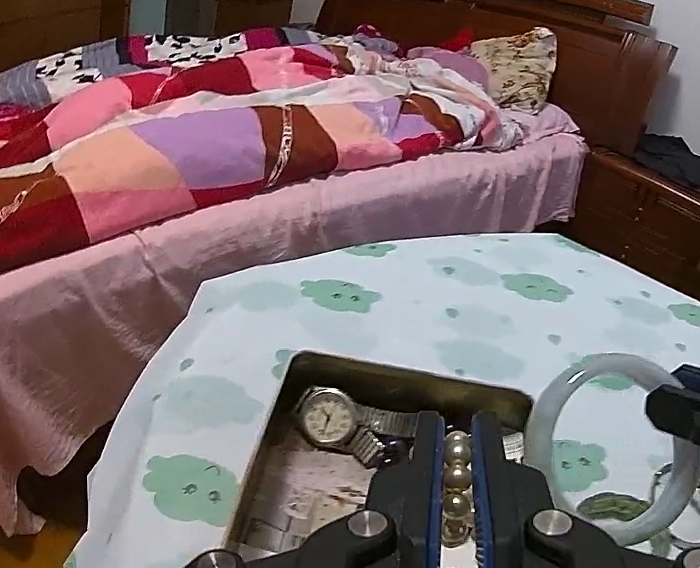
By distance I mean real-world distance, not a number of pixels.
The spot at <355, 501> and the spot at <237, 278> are 24 cm apart.
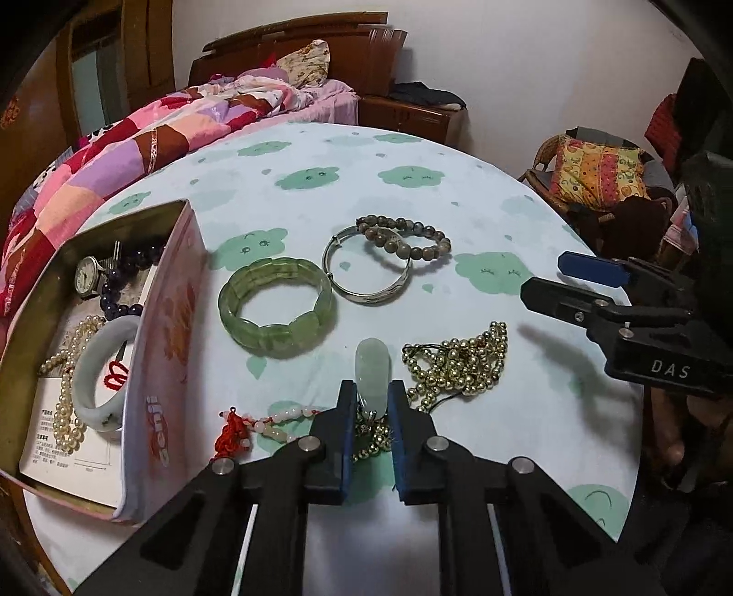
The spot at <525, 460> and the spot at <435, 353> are 8 cm apart.
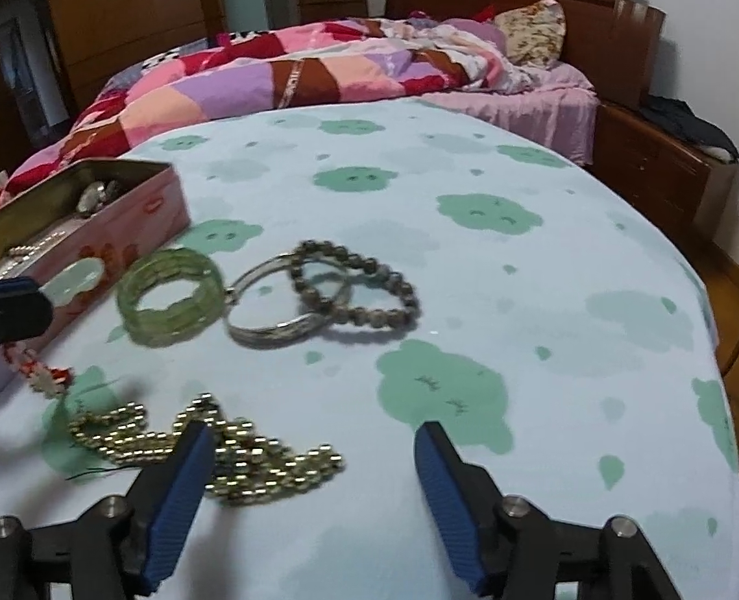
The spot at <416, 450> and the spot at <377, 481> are 2 cm apart.
